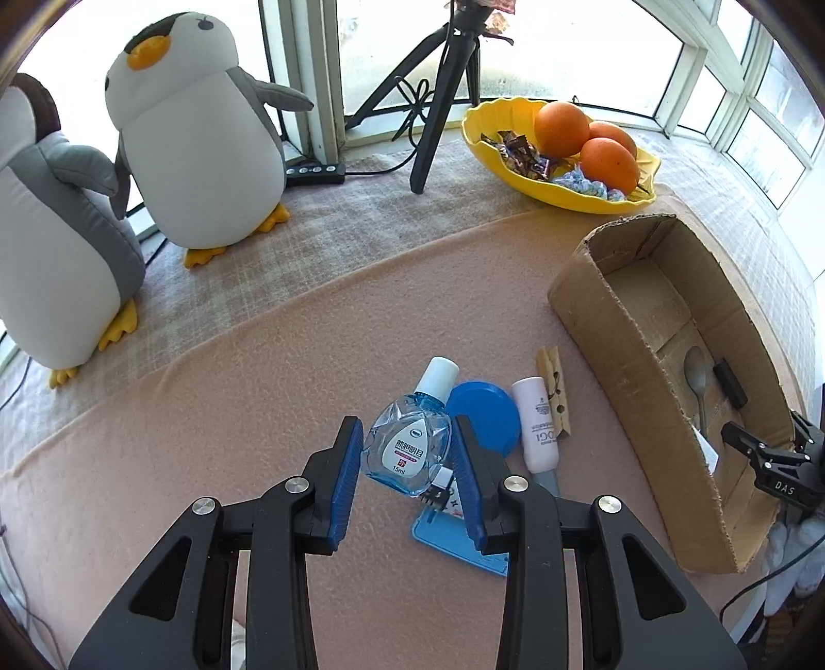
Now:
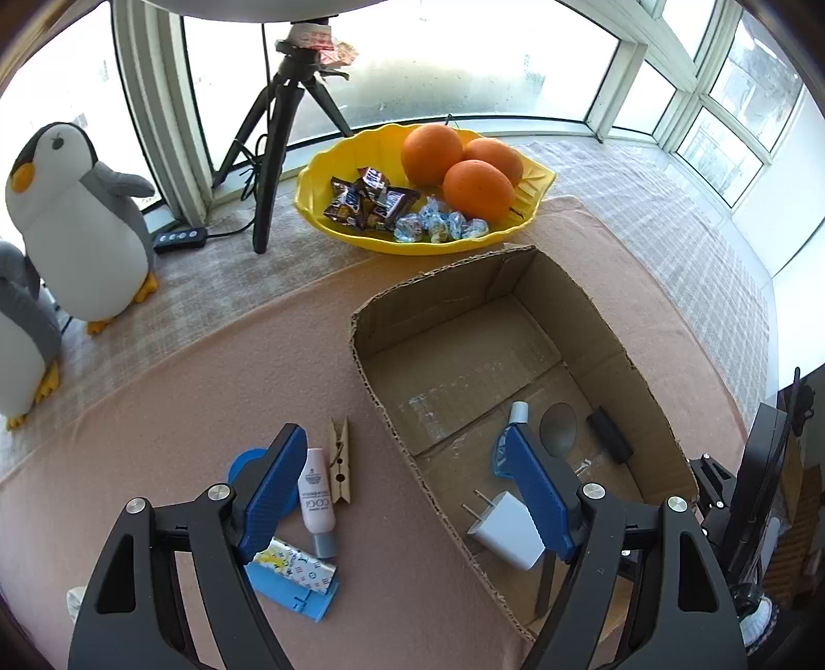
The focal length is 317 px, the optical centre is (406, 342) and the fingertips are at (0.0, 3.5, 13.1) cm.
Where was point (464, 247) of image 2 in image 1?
[623, 209]
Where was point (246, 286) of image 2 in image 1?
[411, 221]
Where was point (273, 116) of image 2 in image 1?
[446, 60]
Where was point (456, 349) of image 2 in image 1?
[625, 297]
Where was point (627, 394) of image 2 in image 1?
[745, 347]
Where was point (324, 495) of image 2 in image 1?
[552, 426]
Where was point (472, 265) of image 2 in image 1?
[644, 221]
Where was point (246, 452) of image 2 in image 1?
[459, 385]
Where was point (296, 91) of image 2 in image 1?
[469, 41]
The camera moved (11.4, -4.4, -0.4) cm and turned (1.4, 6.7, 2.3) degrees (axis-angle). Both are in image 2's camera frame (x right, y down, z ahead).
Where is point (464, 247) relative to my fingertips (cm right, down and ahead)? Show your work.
Same point in image 1: (623, 209)
Lens distortion: too large to triangulate
Depth ≈ 24.4 cm
Right of the camera ≈ 4.7 cm
Down from the camera ≈ -7.6 cm
Offset = (right, down, depth) − fingertips = (4.7, -7.6, 24.4) − (0.0, 3.5, 13.1) = (4.7, -11.1, 11.3) cm
Is that point where the fingertips would close? no
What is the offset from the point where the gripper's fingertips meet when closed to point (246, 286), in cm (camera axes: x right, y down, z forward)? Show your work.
Same point in image 1: (411, 221)
Lens distortion: too large to triangulate
Depth ≈ 25.6 cm
Right of the camera ≈ -14.4 cm
Down from the camera ≈ -5.1 cm
Offset = (right, down, depth) − fingertips = (-14.4, -5.1, 25.6) − (0.0, 3.5, 13.1) = (-14.4, -8.6, 12.5) cm
Is that point where the fingertips would close? no
